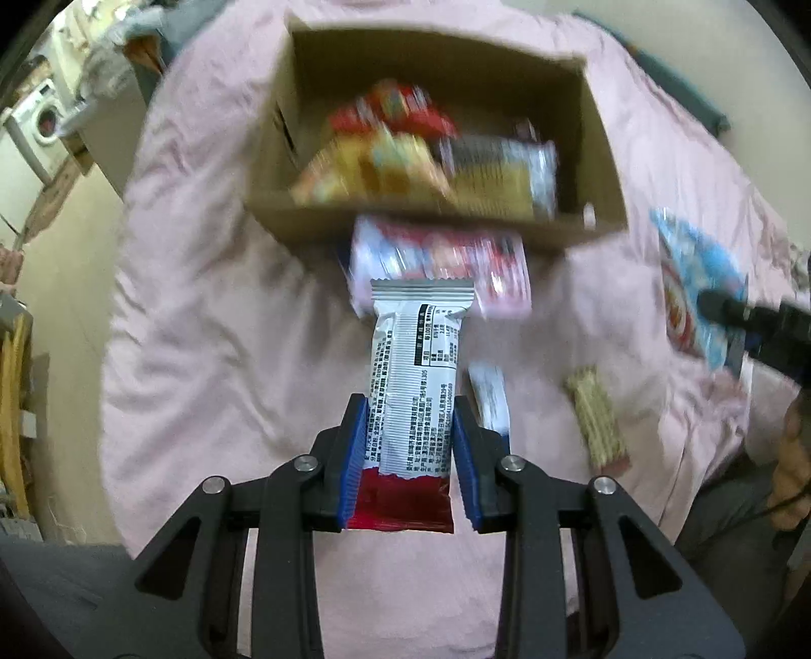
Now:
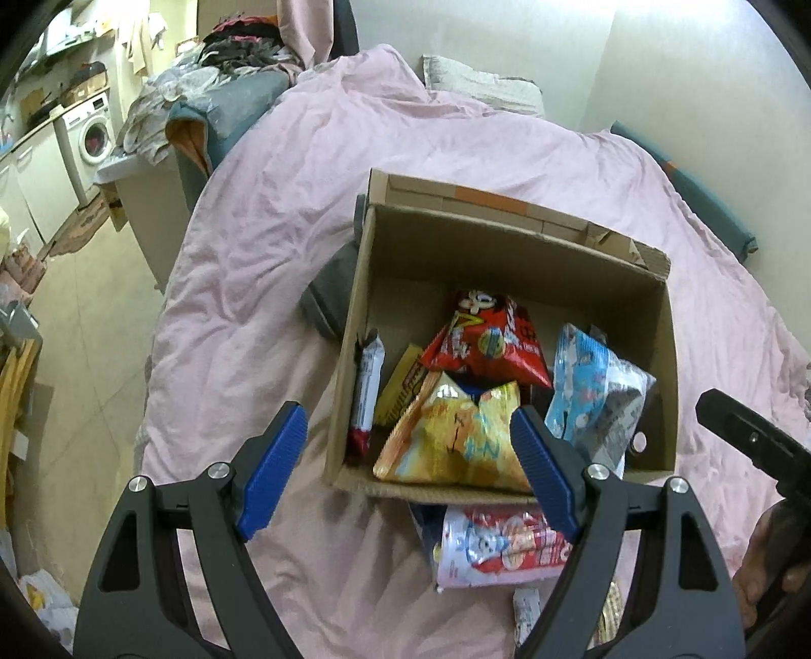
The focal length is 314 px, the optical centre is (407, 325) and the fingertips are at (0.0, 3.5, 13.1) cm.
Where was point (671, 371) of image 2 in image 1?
[603, 149]
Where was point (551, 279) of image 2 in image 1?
[461, 75]
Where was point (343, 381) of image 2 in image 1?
[263, 133]
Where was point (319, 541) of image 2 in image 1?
[254, 309]
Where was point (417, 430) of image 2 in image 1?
[331, 161]
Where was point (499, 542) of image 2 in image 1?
[419, 253]
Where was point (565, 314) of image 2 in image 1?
[485, 113]
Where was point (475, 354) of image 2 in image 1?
[381, 118]
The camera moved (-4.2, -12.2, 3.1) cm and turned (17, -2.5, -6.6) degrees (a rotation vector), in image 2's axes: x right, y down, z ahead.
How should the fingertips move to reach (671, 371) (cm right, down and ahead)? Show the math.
Match in image 1: (603, 149)
Lens distortion: too large to triangulate
Depth ≈ 20.5 cm
Right of the camera ≈ 23.9 cm
Down from the camera ≈ 4.2 cm
Offset = (right, down, depth) − fingertips = (23.9, 4.2, 20.5) − (0.0, 3.5, 13.1) = (23.9, 0.7, 7.4) cm
Between the fingers? no
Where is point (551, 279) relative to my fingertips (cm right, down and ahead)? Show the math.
Match in image 1: (461, 75)
Lens distortion: too large to triangulate
Depth ≈ 26.5 cm
Right of the camera ≈ 13.3 cm
Down from the camera ≈ -4.3 cm
Offset = (right, down, depth) − fingertips = (13.3, -4.3, 26.5) − (0.0, 3.5, 13.1) = (13.3, -7.8, 13.4) cm
Between the fingers? no
